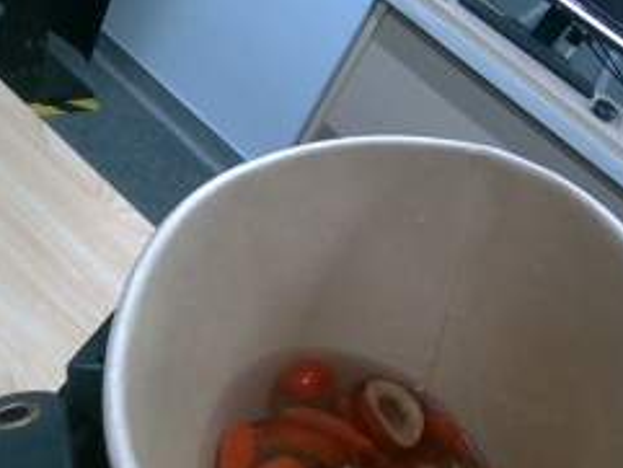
**Question:** how far away is the paper cup near (417,342) from the point at (363,73)
(in centimeters) Digits only.
**Answer:** 141

**Question:** How far is the point at (572,389) from where the picture was taken (centimeters)? Digits only.
**Answer:** 9

